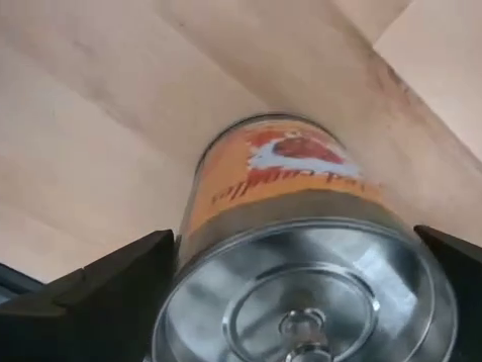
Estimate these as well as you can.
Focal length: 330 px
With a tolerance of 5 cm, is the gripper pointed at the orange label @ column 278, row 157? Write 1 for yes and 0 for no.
1
